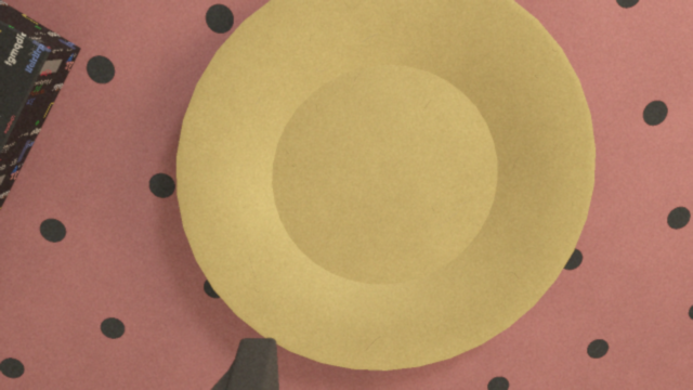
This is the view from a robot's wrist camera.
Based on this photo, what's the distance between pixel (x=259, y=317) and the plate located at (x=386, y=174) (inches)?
It's about 3.7 inches.
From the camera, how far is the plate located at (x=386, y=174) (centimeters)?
The camera is 26.1 centimeters from the plate located at (x=386, y=174).
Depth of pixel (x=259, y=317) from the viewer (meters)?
Maybe 0.265 meters.
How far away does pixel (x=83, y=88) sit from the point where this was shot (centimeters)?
24.6 centimeters.
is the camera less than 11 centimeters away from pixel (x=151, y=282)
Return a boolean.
false
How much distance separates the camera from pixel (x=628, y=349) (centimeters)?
Looks like 30.3 centimeters.
